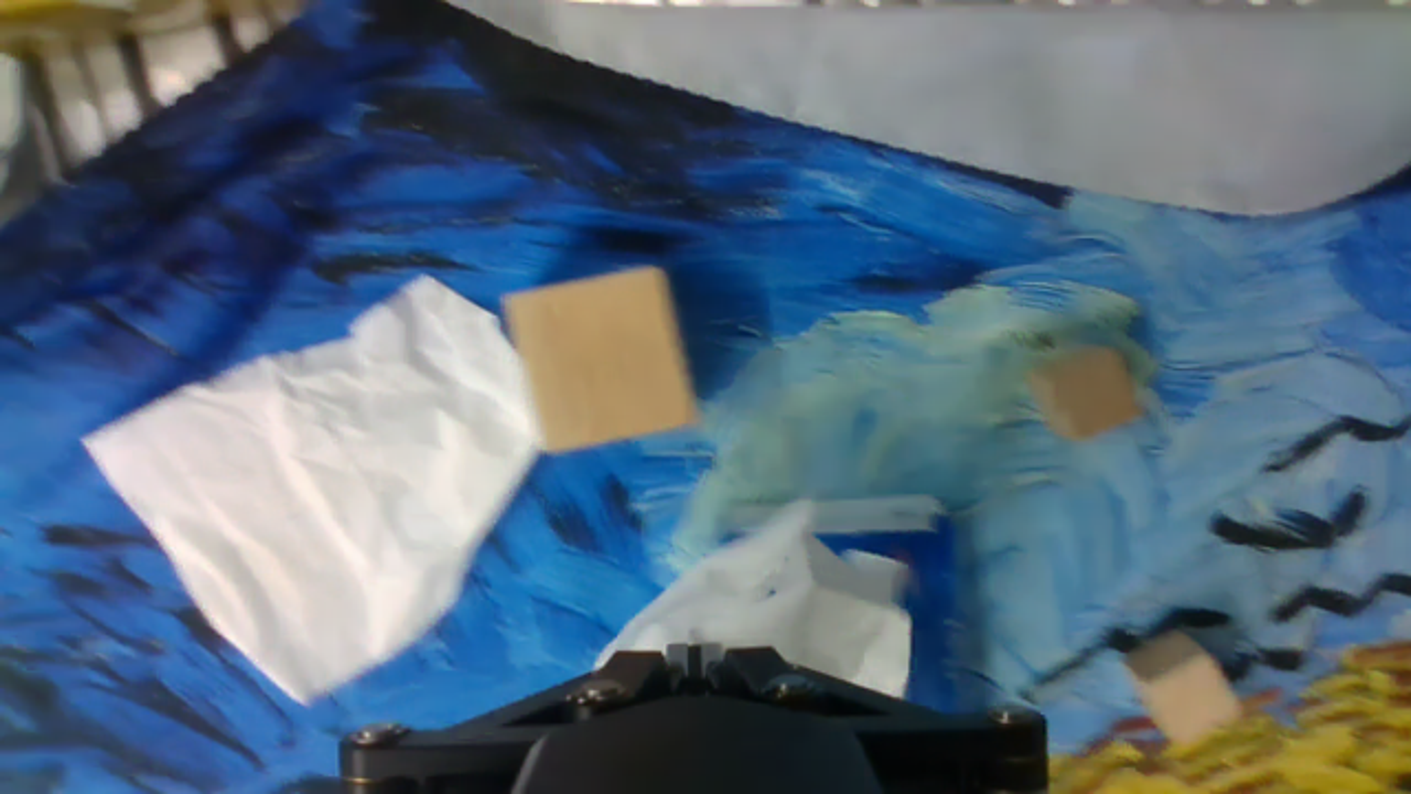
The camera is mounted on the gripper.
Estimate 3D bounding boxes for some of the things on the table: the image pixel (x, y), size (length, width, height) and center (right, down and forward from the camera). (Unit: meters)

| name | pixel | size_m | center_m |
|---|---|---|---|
| wooden block | [1081, 395] | [0.030, 0.029, 0.028] | [0.158, -0.001, 0.415] |
| wooden block | [1182, 689] | [0.034, 0.033, 0.028] | [0.203, 0.125, 0.431] |

